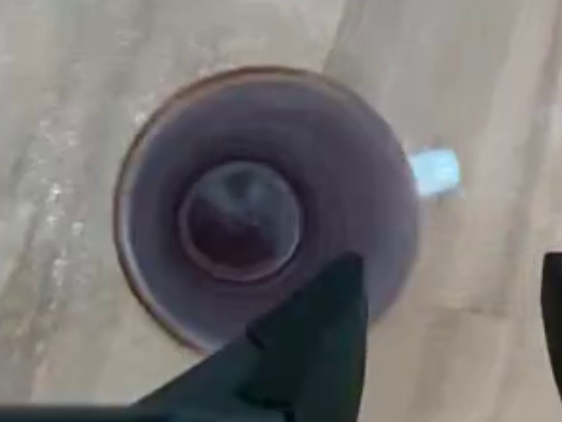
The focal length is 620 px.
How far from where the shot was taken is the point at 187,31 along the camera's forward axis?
0.279 meters

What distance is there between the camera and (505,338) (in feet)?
0.977

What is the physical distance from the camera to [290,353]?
71 mm

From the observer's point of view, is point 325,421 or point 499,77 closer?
point 325,421

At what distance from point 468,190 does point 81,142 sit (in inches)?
6.88

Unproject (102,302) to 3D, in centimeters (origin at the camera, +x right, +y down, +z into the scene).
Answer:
(-6.9, 3.6, 27.0)

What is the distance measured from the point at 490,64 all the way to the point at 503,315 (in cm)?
12.8

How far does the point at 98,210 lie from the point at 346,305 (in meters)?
0.204

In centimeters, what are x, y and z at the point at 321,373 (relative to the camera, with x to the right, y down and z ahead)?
(0.5, 1.8, 7.0)

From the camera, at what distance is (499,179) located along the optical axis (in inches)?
11.80

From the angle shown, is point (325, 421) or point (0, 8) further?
point (0, 8)

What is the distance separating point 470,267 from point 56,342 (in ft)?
0.598

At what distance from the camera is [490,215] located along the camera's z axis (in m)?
0.298

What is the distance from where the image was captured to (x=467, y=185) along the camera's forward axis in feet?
0.975

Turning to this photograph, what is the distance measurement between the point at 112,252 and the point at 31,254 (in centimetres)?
2.9

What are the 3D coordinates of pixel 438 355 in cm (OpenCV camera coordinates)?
(7.6, 6.9, 29.2)

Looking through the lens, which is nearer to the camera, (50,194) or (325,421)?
(325,421)

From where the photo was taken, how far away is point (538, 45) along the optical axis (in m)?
0.306

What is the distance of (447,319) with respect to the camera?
11.55 inches

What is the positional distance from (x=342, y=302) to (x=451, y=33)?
0.249 meters

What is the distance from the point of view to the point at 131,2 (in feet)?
0.904
